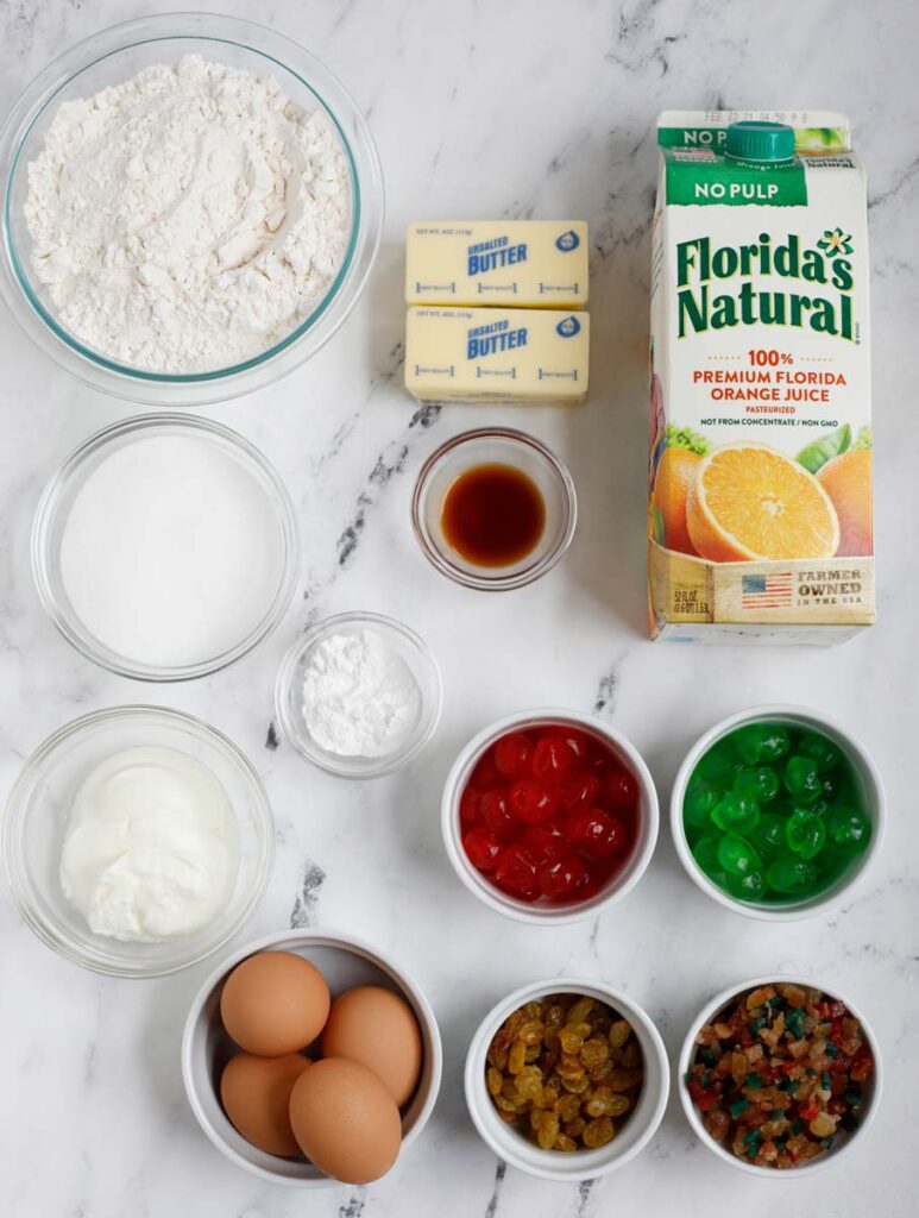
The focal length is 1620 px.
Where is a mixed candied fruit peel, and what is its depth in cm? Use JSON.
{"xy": [780, 1074], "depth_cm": 70.3}
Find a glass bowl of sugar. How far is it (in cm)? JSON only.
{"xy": [165, 548], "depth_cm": 73.2}
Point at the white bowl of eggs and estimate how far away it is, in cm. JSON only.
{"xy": [310, 1060], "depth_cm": 71.5}
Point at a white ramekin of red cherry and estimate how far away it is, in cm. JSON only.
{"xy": [549, 816], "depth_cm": 71.3}
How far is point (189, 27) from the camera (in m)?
0.748
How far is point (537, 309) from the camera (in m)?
0.725
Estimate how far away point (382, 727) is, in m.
0.726
